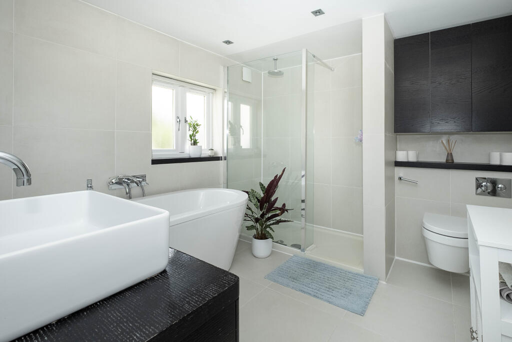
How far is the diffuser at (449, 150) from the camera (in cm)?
198.2
